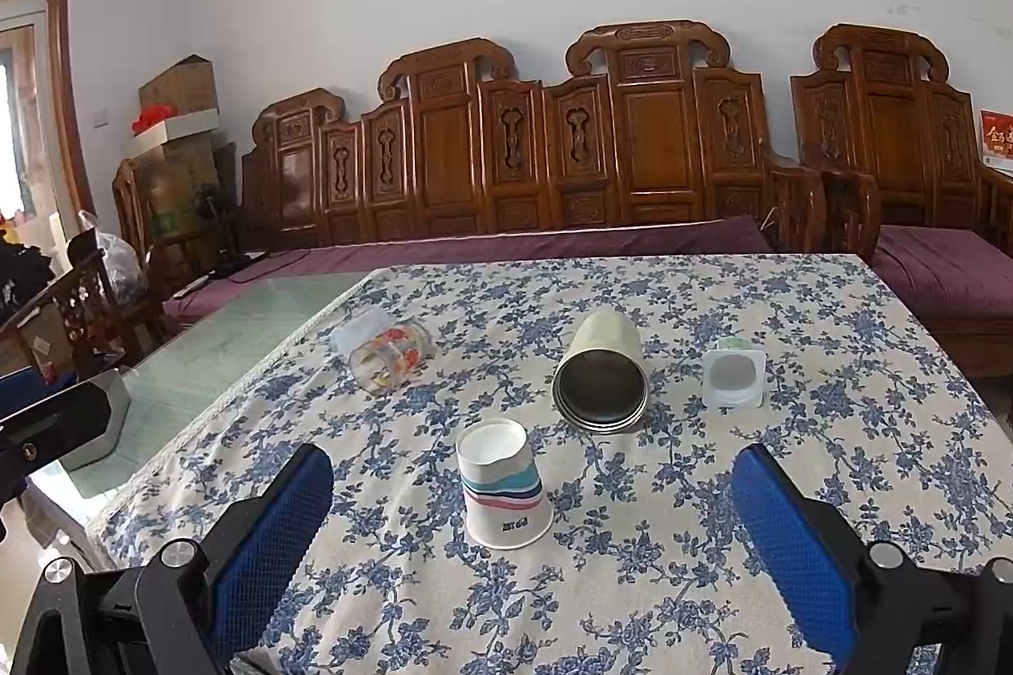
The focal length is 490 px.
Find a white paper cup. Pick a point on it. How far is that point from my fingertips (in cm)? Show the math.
Where the fingertips would meet: pixel (536, 449), depth ~ 12.9 cm
White paper cup: pixel (505, 501), depth ~ 34.1 cm
Forward = object depth - fingertip depth = 34.1 - 12.9 = 21.2 cm
Right of the fingertips ~ -2.0 cm
Down from the fingertips ~ 10.1 cm
Distance = sqrt(forward**2 + right**2 + down**2) = sqrt(21.2**2 + (-2.0)**2 + 10.1**2) = 23.6 cm
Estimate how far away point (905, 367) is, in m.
0.462
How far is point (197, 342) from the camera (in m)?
0.838
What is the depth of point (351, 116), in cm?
176.2
